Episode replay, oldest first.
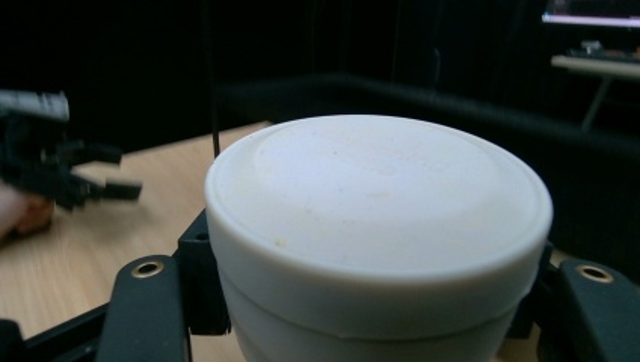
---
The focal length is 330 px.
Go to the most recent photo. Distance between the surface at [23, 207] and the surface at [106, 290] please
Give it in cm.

Estimated: 13.3 centimetres.

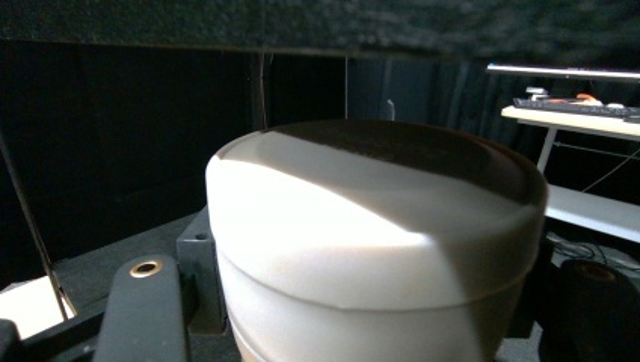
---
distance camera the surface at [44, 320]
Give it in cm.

Somewhere near 38.6 centimetres.

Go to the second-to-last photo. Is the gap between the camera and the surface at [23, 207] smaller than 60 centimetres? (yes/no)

yes

